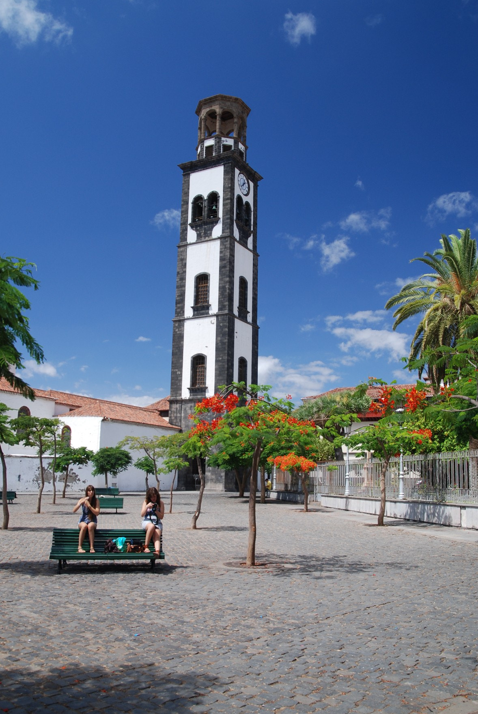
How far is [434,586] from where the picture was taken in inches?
331

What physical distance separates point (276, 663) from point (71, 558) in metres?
5.18

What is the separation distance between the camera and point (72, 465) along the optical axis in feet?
136

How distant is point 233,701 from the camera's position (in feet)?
13.3

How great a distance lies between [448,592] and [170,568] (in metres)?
4.47

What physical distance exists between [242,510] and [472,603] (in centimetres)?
2005

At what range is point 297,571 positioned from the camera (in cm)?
968

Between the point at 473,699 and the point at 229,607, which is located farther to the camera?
the point at 229,607

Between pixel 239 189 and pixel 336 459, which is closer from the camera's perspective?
pixel 336 459

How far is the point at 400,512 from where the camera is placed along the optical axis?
68.0 ft

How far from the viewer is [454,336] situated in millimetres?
23332

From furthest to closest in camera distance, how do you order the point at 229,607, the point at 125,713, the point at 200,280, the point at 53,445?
the point at 200,280 → the point at 53,445 → the point at 229,607 → the point at 125,713

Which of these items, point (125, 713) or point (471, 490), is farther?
point (471, 490)

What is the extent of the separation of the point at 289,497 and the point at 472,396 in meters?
25.6

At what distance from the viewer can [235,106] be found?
51.0 metres

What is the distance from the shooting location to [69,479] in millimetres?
41982

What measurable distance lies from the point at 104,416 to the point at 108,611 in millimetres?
38608

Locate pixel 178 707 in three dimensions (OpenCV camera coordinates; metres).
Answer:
(-0.41, 2.39, 3.94)

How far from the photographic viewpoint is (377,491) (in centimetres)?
2336

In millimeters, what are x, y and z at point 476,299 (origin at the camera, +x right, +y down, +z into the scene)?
(9182, -2229, 22853)

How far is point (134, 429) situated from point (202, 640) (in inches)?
1655

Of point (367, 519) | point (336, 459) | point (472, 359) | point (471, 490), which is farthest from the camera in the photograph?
point (336, 459)

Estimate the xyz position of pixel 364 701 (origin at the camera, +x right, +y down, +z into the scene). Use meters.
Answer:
(0.89, 2.43, 4.11)
